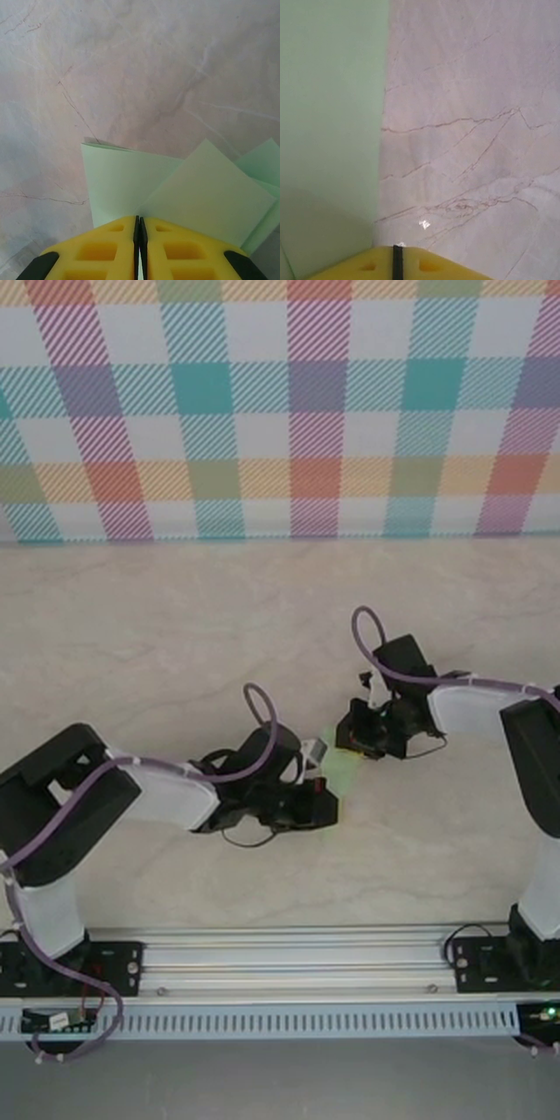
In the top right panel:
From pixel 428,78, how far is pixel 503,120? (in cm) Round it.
5 cm
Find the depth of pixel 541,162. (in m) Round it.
0.18 m
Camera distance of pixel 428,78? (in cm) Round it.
10 cm
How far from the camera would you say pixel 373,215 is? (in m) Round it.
0.09 m
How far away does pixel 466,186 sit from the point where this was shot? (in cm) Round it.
12 cm
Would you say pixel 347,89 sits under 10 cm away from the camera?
yes
